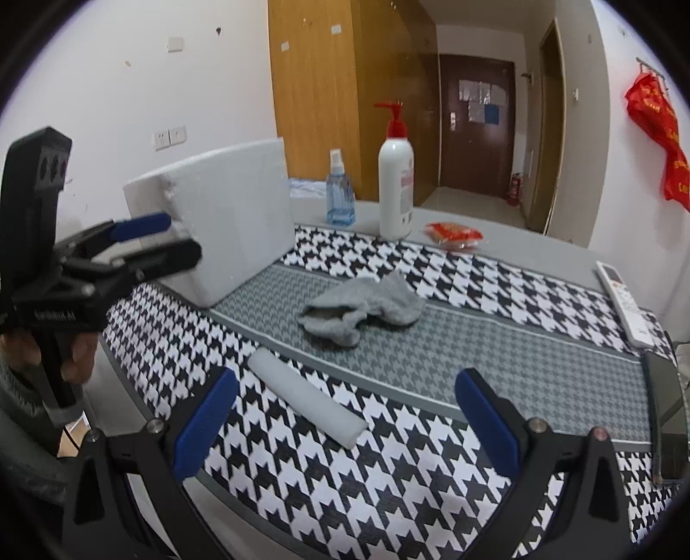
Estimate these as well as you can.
Question: please estimate depth for the counter at (539, 345)
In inches, please. Tell me briefly.
Answer: Maybe 7.7 inches.

Question: How far back from the lens is the grey sock at (362, 308) (inches)? Tell me briefly.
Answer: 9.1 inches or so.

Question: What depth would a depth sensor at the camera report for the foam roll at (306, 396) (inches)? Tell me briefly.
Answer: Somewhere near 6.8 inches.

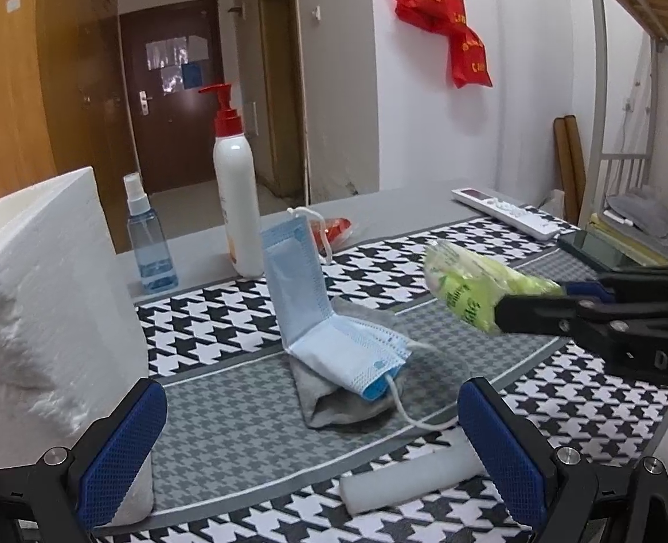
Question: please estimate depth for the blue face mask at (326, 314)
In inches, please. Tell me briefly.
Answer: Maybe 10.5 inches.

Question: How far back from the lens is the white pump bottle at (237, 188) (inches)? Tell me briefly.
Answer: 12.4 inches or so.

Question: What depth would a depth sensor at the camera report for the white foam roll at (401, 481) (inches)? Tell me briefly.
Answer: Somewhere near 6.4 inches.

